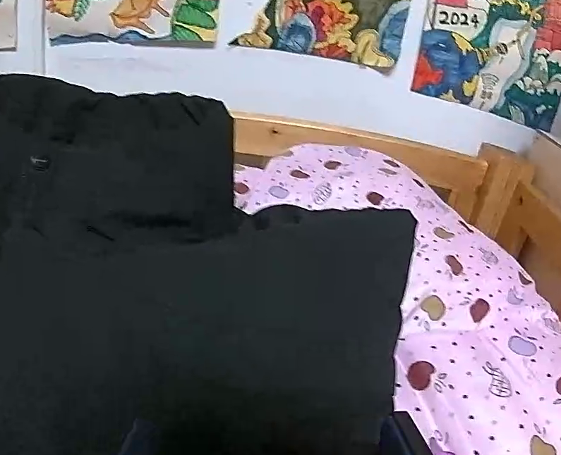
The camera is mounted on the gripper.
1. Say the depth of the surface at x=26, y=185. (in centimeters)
approx. 28.5 cm
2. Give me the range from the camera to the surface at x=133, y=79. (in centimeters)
approx. 58.9 cm
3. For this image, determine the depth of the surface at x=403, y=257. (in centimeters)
approx. 25.4 cm
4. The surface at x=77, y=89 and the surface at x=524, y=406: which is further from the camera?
the surface at x=77, y=89
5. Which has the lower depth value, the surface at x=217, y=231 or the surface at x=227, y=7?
the surface at x=217, y=231
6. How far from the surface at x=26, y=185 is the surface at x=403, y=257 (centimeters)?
approx. 26.8 cm
